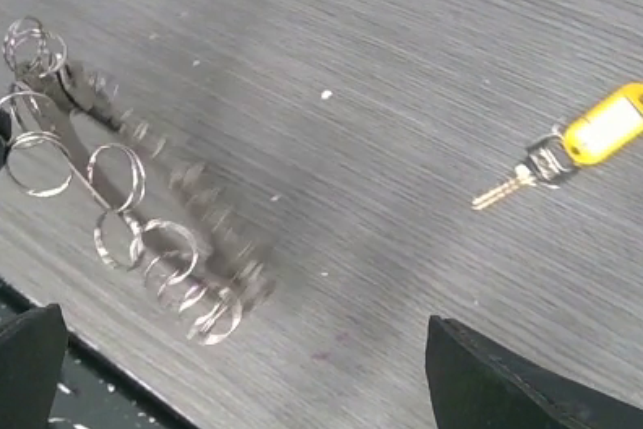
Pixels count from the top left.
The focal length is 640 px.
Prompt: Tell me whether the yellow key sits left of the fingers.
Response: no

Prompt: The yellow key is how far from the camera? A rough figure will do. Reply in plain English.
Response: Its depth is about 29 cm.

